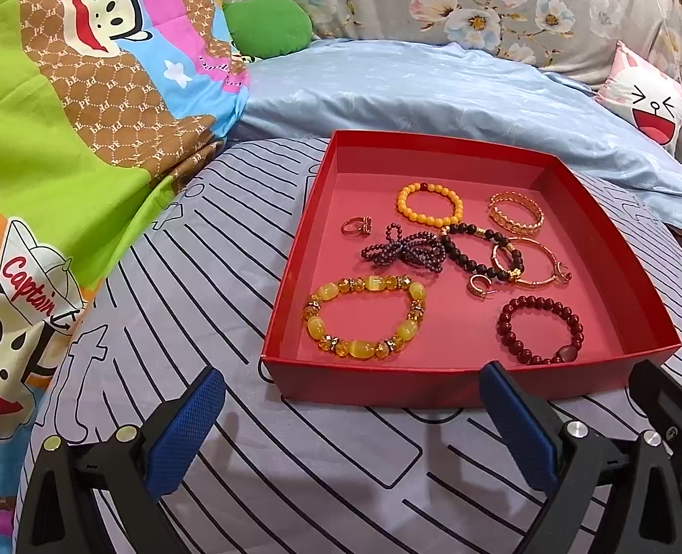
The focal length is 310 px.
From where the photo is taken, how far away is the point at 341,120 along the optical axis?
437mm

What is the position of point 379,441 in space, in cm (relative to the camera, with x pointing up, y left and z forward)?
(-8.2, -1.9, 14.0)

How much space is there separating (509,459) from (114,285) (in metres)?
0.31

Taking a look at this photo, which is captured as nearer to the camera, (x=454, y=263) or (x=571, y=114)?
(x=454, y=263)

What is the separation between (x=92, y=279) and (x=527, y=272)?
408 millimetres

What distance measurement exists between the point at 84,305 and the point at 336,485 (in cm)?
29.4

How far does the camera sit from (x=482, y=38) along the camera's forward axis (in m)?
0.83

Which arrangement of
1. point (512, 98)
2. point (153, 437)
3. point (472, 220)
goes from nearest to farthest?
1. point (153, 437)
2. point (472, 220)
3. point (512, 98)

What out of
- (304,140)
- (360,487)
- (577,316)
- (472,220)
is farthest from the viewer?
(304,140)

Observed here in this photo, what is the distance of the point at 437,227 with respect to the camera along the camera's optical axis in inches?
9.70

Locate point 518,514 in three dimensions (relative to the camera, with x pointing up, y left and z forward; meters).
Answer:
(-0.120, -0.088, 0.102)

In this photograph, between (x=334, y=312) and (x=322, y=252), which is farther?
(x=322, y=252)

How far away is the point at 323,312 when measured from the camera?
19.2 cm

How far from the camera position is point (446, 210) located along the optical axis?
26.4cm

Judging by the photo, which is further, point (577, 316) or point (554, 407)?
point (577, 316)

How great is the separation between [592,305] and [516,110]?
1.331 feet

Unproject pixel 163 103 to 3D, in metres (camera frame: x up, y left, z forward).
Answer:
(0.249, 0.259, 0.346)

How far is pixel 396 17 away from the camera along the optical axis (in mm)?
836

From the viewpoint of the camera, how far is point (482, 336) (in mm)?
175

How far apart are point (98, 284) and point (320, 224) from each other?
229 mm

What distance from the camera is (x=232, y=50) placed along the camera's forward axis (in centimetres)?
60.9

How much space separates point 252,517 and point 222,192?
0.29m

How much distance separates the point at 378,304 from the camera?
7.67 inches
